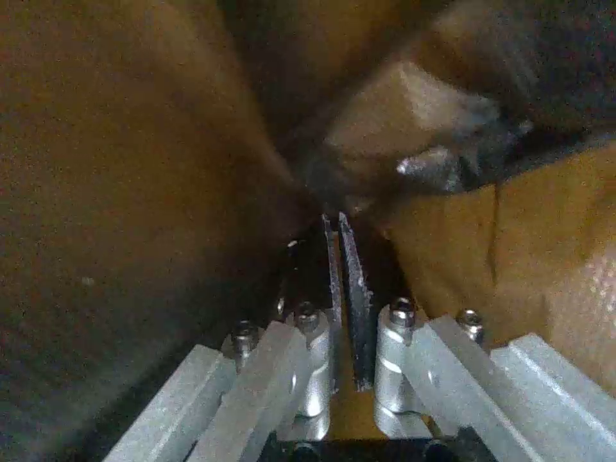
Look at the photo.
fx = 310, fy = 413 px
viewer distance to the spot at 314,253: 0.12 m
